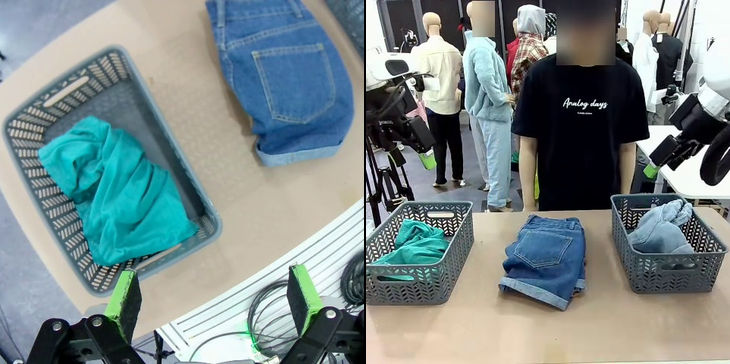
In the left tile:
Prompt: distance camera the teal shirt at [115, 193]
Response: The depth is 39.6 cm.

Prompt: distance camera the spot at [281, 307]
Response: The depth is 64.6 cm.

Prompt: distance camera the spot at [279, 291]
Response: The depth is 64.6 cm.

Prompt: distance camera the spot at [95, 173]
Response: The depth is 39.4 cm.

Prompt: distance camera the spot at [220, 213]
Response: The depth is 48.9 cm.

